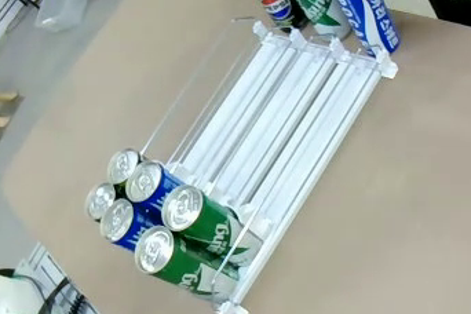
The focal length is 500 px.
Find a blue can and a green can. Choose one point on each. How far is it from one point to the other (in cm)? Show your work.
Blue can: at (149, 183), depth ≈ 55.5 cm
Green can: at (211, 225), depth ≈ 51.8 cm
Offset across the image ≈ 8.4 cm
Depth offset = 55.5 - 51.8 = 3.7 cm
Total distance = sqrt(offset across the image^2 + depth offset^2) = sqrt(8.4^2 + 3.7^2) = 9.2 cm
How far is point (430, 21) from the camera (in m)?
0.622
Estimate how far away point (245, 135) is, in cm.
69.9
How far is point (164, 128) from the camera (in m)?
0.803
